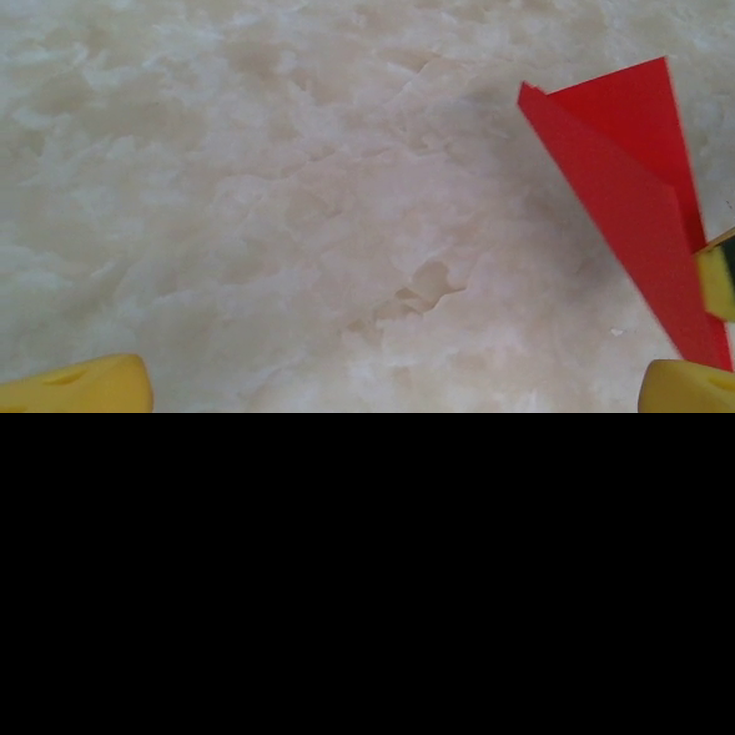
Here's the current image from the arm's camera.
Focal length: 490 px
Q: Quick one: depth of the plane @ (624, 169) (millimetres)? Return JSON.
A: {"result_mm": 234}
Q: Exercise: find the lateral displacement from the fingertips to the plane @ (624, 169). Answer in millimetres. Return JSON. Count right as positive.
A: {"right_mm": 110}
